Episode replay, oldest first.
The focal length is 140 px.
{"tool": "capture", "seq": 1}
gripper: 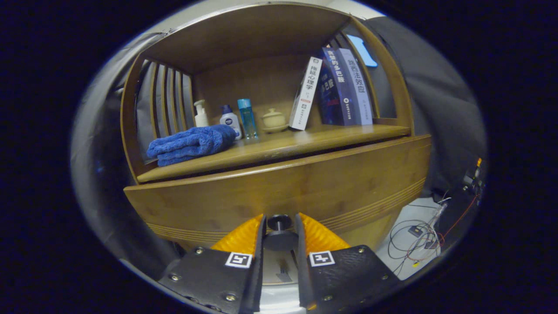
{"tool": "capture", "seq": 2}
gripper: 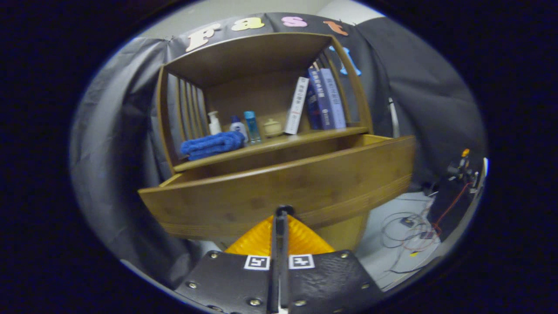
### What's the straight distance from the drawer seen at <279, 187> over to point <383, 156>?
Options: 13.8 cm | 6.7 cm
13.8 cm

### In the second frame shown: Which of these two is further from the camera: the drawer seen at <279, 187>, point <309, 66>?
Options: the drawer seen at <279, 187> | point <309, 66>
point <309, 66>

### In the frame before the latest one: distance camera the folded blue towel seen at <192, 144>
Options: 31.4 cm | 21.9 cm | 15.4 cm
21.9 cm

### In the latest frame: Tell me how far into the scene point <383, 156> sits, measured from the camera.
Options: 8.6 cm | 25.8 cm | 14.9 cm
14.9 cm

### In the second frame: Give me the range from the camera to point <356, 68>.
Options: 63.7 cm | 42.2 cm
63.7 cm

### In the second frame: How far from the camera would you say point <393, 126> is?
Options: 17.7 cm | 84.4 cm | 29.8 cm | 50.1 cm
84.4 cm

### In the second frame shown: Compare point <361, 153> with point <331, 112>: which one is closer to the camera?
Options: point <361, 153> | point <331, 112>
point <361, 153>

